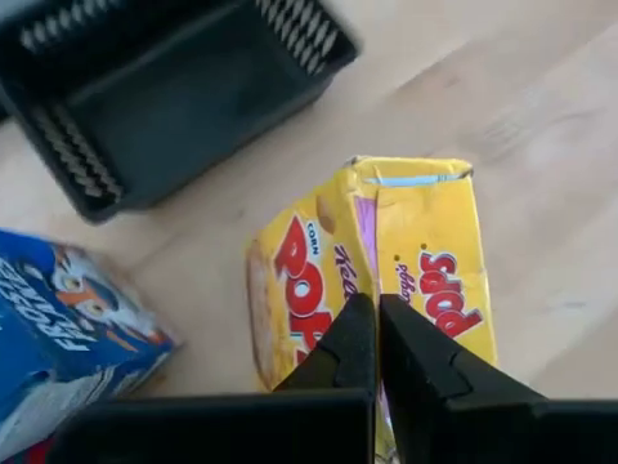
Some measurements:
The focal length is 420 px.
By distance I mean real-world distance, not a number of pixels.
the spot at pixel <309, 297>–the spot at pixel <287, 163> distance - 14 cm
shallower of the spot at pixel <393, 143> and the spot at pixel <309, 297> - the spot at pixel <309, 297>
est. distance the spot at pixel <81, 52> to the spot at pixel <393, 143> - 18 cm
